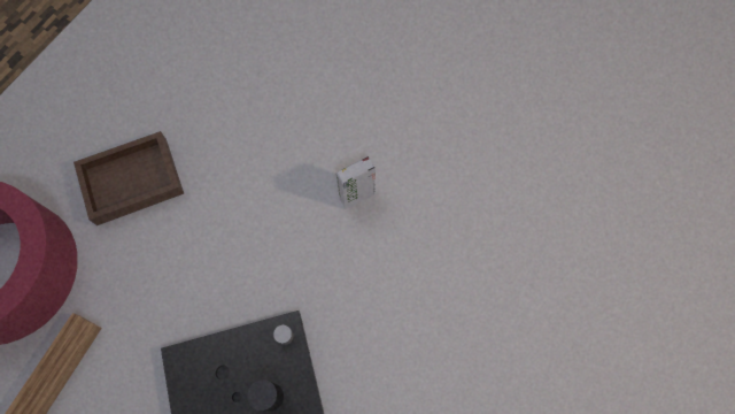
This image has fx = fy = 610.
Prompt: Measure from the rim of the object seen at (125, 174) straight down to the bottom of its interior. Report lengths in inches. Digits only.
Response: 0.4

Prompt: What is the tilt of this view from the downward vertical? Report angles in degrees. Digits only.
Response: 19

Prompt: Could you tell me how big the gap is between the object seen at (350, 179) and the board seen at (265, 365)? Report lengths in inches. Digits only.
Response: 3.4

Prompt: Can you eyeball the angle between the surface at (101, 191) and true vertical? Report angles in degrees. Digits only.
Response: 90

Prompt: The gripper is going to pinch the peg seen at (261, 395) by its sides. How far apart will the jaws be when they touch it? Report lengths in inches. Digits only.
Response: 0.7

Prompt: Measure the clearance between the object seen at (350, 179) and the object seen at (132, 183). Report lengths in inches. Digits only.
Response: 4.8

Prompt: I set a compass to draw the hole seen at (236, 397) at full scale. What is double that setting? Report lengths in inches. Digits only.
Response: 0.3

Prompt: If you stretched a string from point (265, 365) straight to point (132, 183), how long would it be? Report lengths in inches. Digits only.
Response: 7.0

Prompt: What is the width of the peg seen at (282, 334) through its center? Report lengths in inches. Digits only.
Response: 0.5

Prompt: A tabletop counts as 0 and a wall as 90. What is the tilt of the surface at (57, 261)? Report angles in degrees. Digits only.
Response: 90

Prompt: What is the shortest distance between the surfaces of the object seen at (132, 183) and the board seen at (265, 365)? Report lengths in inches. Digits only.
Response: 4.3

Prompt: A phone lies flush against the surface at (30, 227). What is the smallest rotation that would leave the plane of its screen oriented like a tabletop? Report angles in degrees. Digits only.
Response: 0

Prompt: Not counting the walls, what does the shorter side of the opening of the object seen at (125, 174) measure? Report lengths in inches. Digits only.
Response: 1.7

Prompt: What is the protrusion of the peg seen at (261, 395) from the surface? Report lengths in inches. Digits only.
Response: 1.3

